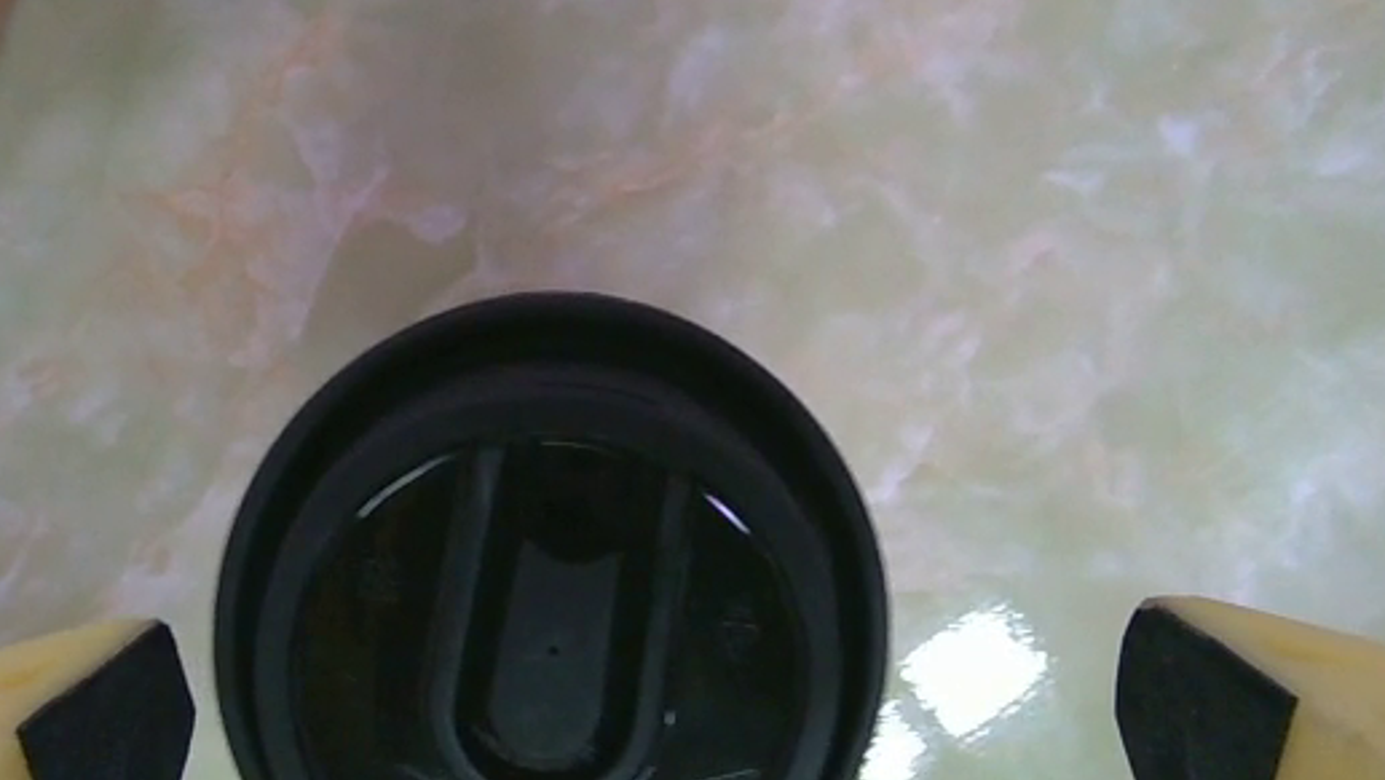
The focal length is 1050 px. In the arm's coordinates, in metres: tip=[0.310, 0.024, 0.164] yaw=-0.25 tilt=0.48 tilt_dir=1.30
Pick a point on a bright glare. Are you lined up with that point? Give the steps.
Bright glare: pixel (973, 666)
Where the gripper would land: (650, 575)
Gap right in the image ≈ 0.076 m
Gap up in the image ≈ -0.057 m
Image right, in the arm's axes = (cos(yaw), sin(yaw)) = (cos(-0.25), sin(-0.25)) = (0.969, -0.247)
Image up, in the arm's axes = (-sin(yaw), cos(yaw)) = (0.247, 0.969)
Move = gap right × image right + gap up × image up = 0.076 × (0.969, -0.247) + (-0.057) × (0.247, 0.969) = (0.060, -0.074) m
Target = tip + move = (0.310, 0.024) + (0.060, -0.074) = (0.370, -0.050) m
Length of the move = √(0.060² + (-0.074)²) = 0.095 m
Lined up (within 0.02 m)? 0.095 ≥ 0.02, so no
